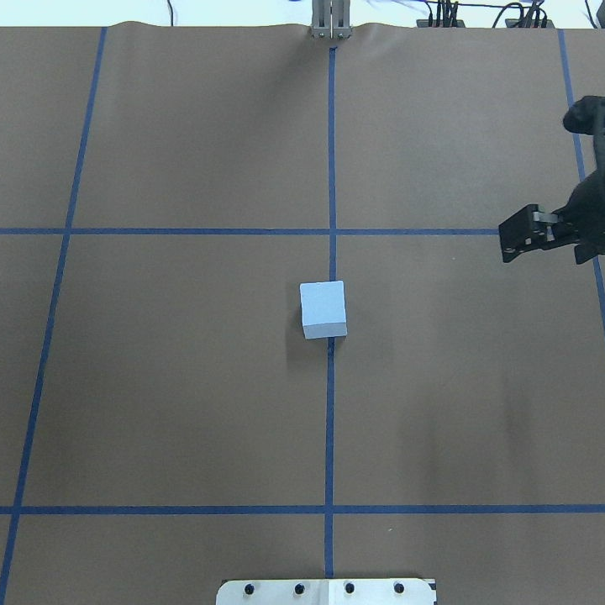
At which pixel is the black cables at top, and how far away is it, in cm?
(440, 14), 113.1 cm
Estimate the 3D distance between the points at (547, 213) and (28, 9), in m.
1.10
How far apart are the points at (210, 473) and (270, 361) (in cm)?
16.8
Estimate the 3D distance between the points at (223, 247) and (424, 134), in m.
0.38
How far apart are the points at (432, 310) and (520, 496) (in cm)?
27.7
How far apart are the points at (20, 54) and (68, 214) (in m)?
0.35
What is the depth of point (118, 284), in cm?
86.3
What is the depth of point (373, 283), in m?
0.87
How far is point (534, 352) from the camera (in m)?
0.83
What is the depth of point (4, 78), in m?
0.99
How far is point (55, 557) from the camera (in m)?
0.73
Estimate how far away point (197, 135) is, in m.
0.96
